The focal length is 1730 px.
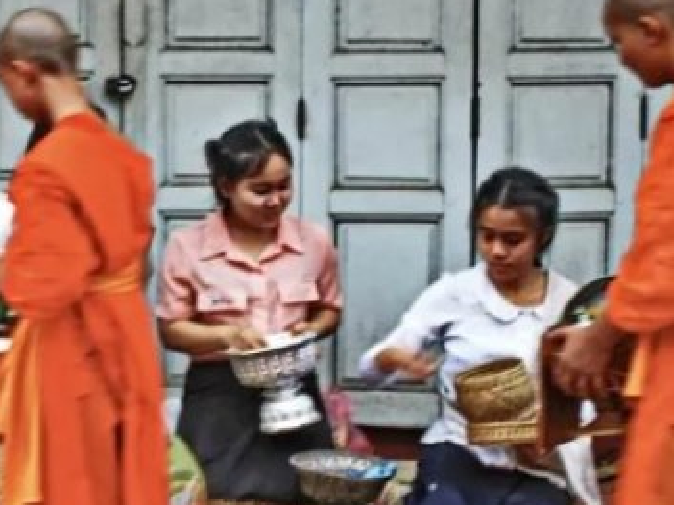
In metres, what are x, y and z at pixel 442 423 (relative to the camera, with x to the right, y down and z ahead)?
(0.33, 0.54, 5.43)

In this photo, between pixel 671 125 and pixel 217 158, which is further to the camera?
pixel 217 158

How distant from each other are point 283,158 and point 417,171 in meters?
1.13

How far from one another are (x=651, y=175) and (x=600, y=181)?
2345 mm

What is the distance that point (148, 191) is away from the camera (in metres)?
4.35

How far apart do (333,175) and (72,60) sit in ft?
7.07

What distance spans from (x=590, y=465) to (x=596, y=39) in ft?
5.37

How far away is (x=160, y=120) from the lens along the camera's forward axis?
6.38 meters

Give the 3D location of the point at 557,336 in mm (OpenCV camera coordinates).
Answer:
(558, 214, 4370)

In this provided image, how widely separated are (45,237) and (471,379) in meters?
1.56

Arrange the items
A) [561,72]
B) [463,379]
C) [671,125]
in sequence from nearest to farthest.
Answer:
[671,125], [463,379], [561,72]

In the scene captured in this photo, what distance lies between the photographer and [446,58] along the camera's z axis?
6.29m

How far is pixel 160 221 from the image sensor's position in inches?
252

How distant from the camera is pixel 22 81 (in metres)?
4.27

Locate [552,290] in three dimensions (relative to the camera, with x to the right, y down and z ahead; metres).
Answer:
(0.67, 0.12, 5.40)

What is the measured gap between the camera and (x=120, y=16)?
20.9 feet

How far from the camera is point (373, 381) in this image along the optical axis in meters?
6.18

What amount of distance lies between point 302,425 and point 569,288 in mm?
944

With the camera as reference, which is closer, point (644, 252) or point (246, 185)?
point (644, 252)

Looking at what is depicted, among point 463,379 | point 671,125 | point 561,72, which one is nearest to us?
point 671,125

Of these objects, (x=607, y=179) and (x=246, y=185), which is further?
(x=607, y=179)

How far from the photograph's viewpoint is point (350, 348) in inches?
252

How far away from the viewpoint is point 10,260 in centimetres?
413
